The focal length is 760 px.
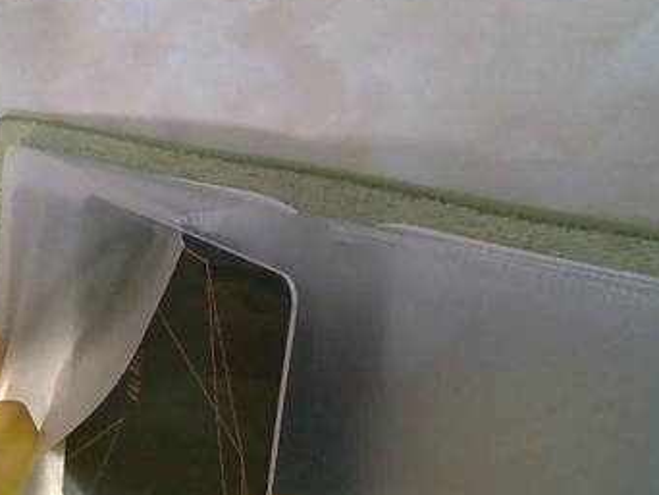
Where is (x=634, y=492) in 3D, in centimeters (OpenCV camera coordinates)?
(3.7, 3.0, 9.6)

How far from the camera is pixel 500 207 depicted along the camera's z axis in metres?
0.102

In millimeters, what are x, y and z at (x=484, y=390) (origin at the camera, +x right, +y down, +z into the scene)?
(21, 19, 104)

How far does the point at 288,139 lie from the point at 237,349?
3.3 centimetres

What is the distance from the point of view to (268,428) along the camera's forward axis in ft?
0.378

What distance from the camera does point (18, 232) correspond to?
0.480 ft

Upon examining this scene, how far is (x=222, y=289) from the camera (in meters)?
0.120

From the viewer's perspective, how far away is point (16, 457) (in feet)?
0.414

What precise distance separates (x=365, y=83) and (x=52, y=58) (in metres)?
0.066

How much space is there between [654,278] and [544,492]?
0.031 m

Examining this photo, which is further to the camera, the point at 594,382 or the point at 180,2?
the point at 180,2

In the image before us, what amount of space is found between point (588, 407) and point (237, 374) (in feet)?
0.166

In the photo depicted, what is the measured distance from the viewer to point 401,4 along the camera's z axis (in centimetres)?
10.6

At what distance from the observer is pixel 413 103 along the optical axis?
0.349 ft

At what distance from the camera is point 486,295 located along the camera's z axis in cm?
10.3

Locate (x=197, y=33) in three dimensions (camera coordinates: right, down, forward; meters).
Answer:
(-0.022, -0.035, 0.123)

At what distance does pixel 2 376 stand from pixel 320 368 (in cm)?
7.4

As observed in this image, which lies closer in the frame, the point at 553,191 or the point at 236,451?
the point at 553,191

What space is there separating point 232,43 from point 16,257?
0.211 feet

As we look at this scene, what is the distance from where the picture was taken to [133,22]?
129 millimetres

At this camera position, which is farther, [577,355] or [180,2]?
[180,2]
